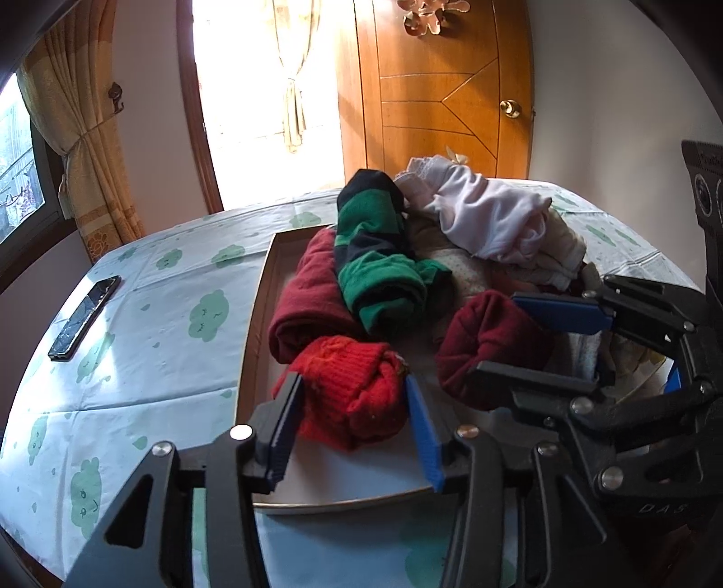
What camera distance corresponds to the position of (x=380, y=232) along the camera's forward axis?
185 millimetres

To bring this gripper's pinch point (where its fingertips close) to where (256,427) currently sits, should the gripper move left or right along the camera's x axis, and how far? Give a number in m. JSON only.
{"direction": "left", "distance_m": 0.030}

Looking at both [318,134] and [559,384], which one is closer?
[559,384]

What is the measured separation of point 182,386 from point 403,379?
0.158 meters

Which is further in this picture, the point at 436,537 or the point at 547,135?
the point at 547,135

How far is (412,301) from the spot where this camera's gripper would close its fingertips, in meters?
0.056

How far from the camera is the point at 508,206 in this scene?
6.22 inches

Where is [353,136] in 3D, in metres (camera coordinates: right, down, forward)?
(-0.001, -0.937, 1.303)

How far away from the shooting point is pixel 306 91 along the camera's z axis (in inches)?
83.73

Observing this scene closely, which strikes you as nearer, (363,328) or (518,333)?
(518,333)

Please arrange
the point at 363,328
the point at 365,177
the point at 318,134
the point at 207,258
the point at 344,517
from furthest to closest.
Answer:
the point at 318,134 > the point at 207,258 > the point at 365,177 > the point at 363,328 > the point at 344,517

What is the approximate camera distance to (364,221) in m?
0.194

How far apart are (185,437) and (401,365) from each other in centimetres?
13.8

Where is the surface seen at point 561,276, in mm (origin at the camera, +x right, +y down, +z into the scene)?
(153, -24, 162)

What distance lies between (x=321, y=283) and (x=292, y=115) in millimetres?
2787

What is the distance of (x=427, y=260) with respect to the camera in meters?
0.181

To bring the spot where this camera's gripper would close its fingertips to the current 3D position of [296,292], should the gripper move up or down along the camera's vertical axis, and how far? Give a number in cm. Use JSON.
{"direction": "up", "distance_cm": 4.5}

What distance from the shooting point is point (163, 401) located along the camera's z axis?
0.515ft

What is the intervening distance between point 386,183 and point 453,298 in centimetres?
10.3

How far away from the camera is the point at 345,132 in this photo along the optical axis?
132.2 cm

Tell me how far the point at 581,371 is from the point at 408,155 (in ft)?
4.097

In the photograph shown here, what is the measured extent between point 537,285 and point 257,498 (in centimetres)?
22.6

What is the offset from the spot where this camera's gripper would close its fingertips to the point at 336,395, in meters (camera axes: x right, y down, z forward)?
(-0.007, 0.000, -0.022)

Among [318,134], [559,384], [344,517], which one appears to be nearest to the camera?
[559,384]

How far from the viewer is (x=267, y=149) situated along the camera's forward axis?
2.283 meters

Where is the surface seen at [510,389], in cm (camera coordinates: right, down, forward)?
(5.6, 2.9, 8.6)

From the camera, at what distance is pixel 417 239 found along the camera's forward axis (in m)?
0.207
